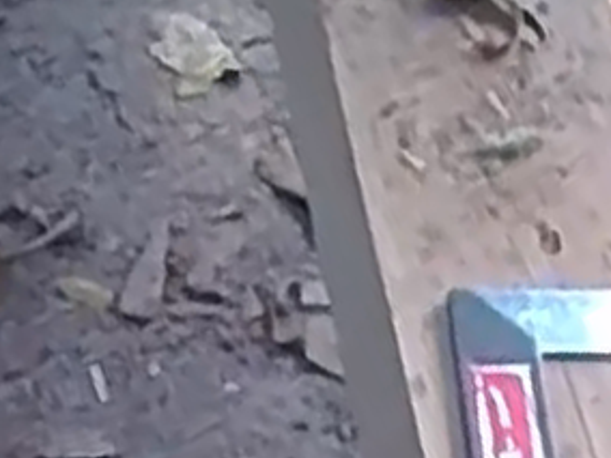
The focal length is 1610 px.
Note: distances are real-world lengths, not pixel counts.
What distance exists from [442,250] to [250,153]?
53.9 cm

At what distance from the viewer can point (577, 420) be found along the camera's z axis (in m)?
0.77

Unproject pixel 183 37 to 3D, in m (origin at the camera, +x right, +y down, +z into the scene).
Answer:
(-0.104, -0.164, 1.395)

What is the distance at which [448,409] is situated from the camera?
2.488ft

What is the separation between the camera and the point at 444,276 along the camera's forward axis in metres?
0.80

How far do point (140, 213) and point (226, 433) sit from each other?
0.20 metres

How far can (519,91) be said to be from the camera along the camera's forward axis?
0.88m

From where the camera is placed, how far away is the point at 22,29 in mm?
1405

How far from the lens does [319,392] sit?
121.0cm

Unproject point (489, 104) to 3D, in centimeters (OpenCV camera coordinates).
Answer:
(10.0, -6.8, 87.4)

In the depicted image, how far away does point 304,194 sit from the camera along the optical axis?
1297 mm

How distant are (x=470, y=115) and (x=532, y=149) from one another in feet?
0.13

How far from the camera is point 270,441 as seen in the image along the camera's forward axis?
1.19 metres

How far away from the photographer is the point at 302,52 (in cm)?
136.2

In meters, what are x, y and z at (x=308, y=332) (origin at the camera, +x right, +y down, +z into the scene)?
(0.003, 0.079, 1.236)
